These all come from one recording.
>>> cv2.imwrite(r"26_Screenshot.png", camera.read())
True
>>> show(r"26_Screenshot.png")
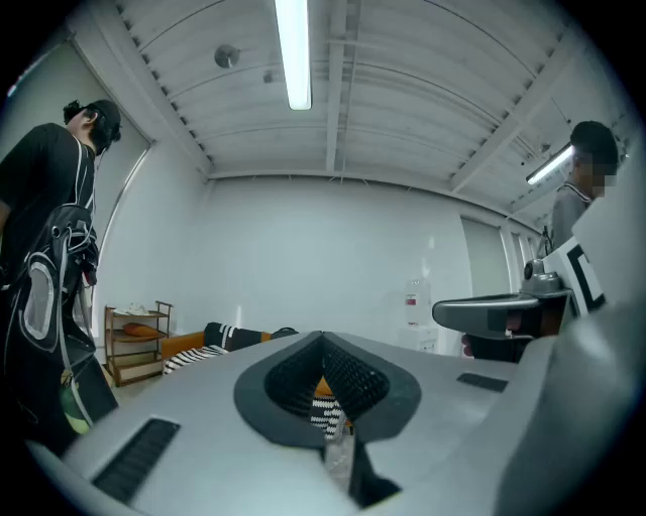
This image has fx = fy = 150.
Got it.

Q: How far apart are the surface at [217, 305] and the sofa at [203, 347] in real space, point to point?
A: Close to 53 cm.
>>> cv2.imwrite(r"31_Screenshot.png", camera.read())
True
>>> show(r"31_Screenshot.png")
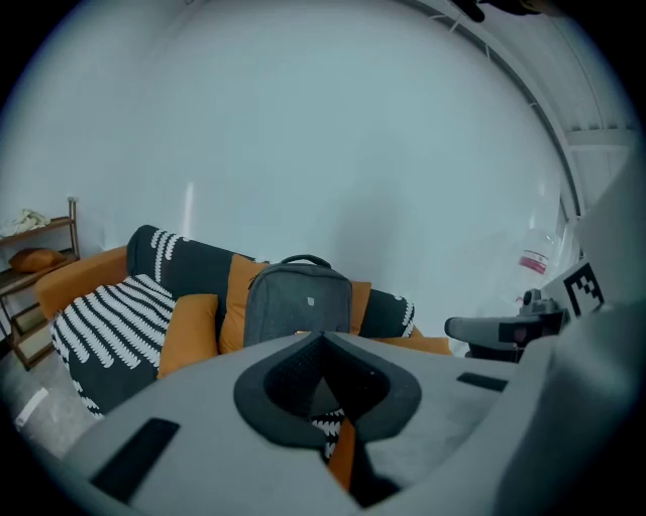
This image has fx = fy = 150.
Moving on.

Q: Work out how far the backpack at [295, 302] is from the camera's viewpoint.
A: 35 cm, roughly.
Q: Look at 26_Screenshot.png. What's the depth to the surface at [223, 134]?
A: The camera is 142 cm from the surface at [223, 134].
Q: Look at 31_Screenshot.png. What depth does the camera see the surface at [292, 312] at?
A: Close to 33 cm.
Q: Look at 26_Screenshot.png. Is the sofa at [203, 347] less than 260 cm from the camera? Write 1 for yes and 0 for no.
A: 1
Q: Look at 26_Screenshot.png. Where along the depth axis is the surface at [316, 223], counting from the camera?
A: Somewhere near 190 cm.
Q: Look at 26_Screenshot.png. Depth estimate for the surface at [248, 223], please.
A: Roughly 188 cm.
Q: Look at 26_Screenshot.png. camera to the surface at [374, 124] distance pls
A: 133 cm or so.
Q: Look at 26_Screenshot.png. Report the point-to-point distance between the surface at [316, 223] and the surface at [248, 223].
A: Looks like 90 cm.
